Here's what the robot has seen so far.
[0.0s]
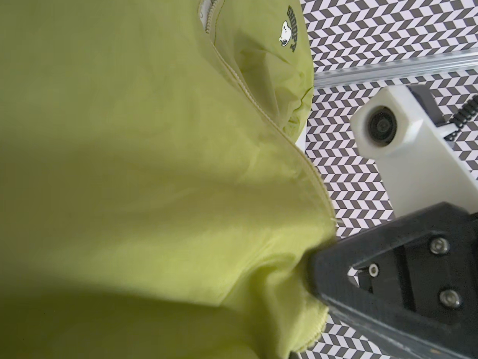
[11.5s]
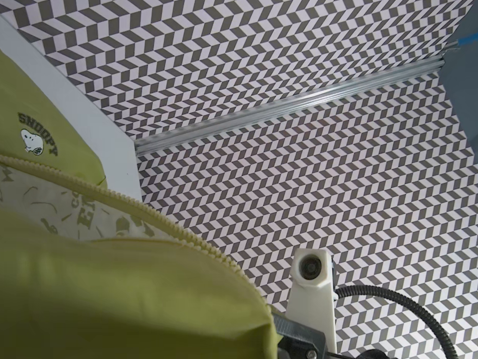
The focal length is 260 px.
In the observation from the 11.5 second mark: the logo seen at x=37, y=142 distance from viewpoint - 13.4 inches
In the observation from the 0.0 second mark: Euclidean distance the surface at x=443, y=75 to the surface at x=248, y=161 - 33.4 inches
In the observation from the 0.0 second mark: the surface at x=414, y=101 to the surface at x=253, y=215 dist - 4.9 inches
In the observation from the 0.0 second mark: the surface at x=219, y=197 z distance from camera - 3.0 inches
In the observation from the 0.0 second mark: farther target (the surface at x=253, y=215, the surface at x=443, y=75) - the surface at x=443, y=75
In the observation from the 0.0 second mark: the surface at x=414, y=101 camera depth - 5.5 inches
